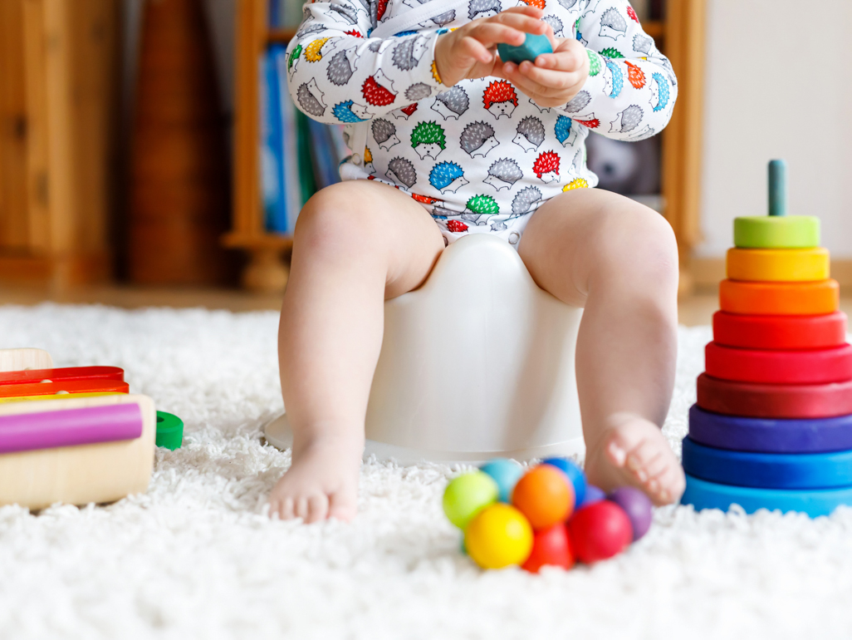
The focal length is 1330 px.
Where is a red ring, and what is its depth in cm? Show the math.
Location: (780, 330)
Opposite edges: (713, 330), (844, 332)
Apparent size = sqrt((844 - 713)^2 + (332 - 330)^2) = 131 px
True size ≈ 8.7 cm
Distance = focal length * true size / apparent size = 1330 * 8.7 / 131 = 88.3 cm
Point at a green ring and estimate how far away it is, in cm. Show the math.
Location: (776, 232)
Opposite edges: (733, 232), (819, 232)
Apparent size = 819 - 733 = 86 px
True size ≈ 5.7 cm
Distance = focal length * true size / apparent size = 1330 * 5.7 / 86 = 88.2 cm
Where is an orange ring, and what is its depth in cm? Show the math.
Location: (780, 297)
Opposite edges: (719, 297), (839, 297)
Apparent size = 839 - 719 = 120 px
True size ≈ 8.0 cm
Distance = focal length * true size / apparent size = 1330 * 8.0 / 120 = 88.7 cm
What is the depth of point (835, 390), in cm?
88.6
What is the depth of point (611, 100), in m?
1.121
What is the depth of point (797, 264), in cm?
88.6
